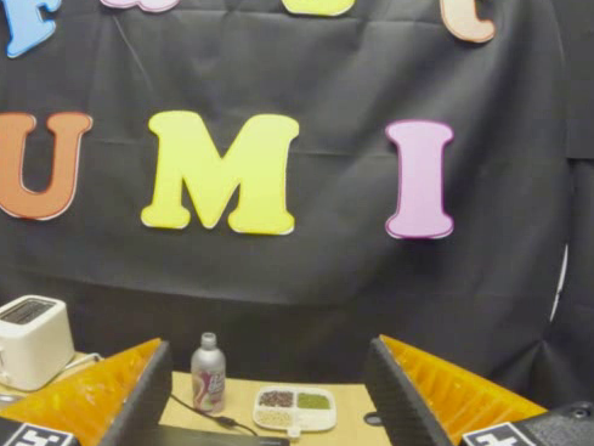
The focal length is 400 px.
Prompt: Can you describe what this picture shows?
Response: A gripper with two orange fingers faces a table holding a white toaster, a bottle and a divided tray, with colourful letters on a black cloth behind.

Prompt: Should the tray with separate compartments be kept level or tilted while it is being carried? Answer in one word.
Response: Level

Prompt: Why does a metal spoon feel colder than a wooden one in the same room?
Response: Metal conducts heat away from your hand faster than wood does.

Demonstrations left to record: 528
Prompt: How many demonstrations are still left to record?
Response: There are 528 demonstrations left to record.

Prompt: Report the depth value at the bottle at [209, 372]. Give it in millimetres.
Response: about 667 mm

